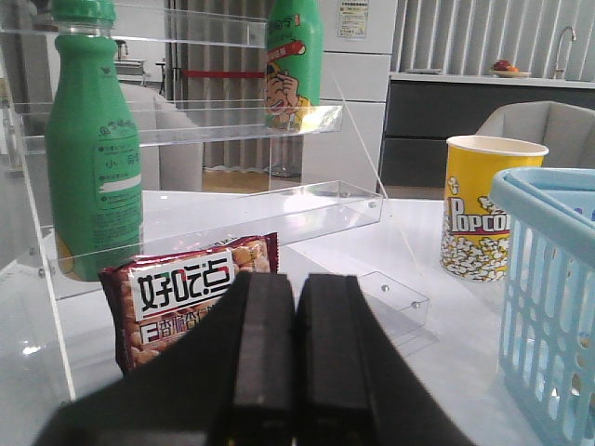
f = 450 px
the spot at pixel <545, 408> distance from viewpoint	347 millimetres
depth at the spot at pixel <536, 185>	411 millimetres
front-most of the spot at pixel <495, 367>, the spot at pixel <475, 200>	The spot at pixel <495, 367>
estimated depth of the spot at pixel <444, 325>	506 millimetres
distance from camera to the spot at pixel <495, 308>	544 millimetres
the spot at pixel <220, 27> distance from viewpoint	515 millimetres
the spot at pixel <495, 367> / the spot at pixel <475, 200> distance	211 millimetres
